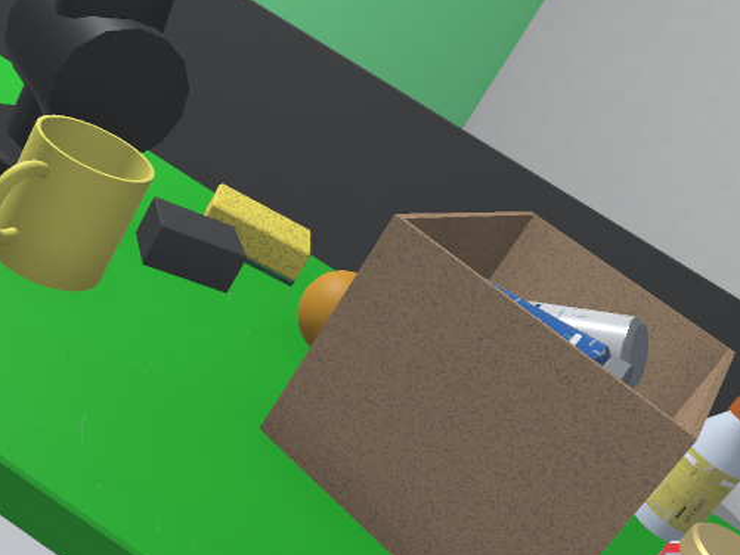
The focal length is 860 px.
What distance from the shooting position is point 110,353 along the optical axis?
540 mm

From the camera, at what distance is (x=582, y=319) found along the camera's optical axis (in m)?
0.634

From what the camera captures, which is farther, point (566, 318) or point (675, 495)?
point (675, 495)

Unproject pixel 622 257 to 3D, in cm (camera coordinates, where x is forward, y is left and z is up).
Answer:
(117.9, -33.6, 2.8)

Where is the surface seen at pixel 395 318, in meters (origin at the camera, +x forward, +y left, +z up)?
(0.515, -0.015, -0.024)

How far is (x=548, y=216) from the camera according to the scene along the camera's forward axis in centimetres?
118.1

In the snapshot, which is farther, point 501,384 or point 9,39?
point 9,39

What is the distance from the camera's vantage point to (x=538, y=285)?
778 millimetres

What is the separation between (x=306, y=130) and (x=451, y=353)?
76.0 cm

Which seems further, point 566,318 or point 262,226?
point 262,226

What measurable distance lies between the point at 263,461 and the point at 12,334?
170 millimetres

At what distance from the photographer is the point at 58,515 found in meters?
0.414

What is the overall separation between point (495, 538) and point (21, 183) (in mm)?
365

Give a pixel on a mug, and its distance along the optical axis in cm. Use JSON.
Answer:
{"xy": [65, 204], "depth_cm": 53.9}

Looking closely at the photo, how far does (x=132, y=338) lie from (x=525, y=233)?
0.373 m

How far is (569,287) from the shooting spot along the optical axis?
0.766 m

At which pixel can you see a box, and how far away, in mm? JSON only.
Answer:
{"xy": [189, 245], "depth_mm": 673}

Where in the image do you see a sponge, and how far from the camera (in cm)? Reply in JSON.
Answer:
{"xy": [263, 233], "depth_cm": 77.2}

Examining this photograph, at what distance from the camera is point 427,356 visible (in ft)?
1.668

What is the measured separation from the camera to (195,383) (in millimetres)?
567

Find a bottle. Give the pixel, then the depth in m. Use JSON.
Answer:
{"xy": [705, 471], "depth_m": 0.749}
